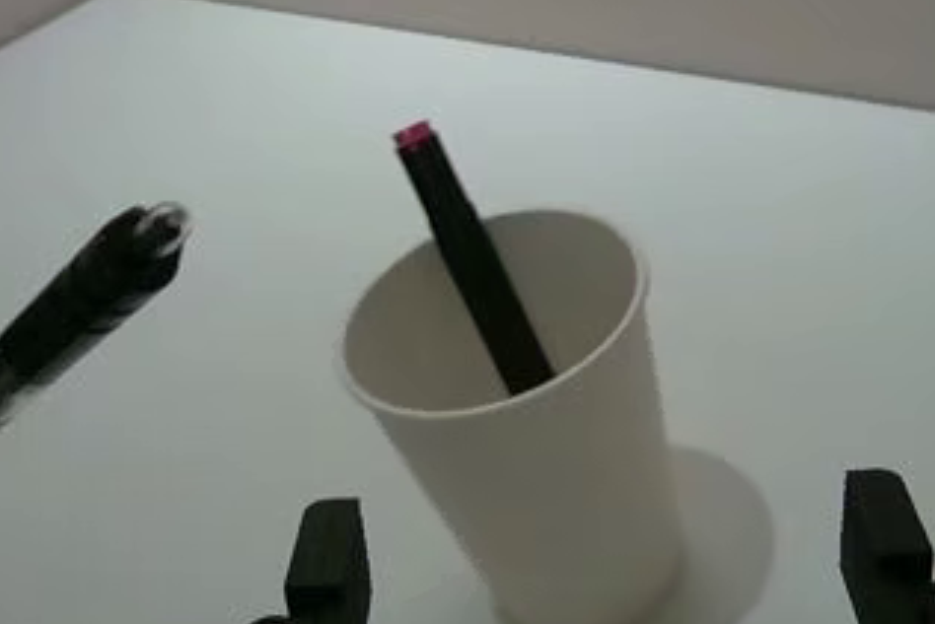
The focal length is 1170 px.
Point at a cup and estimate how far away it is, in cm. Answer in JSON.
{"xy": [525, 418], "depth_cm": 29.1}
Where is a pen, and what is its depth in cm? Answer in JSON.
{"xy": [81, 294], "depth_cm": 16.8}
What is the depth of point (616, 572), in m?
0.340
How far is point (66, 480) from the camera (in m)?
0.499
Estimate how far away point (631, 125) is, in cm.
61.7
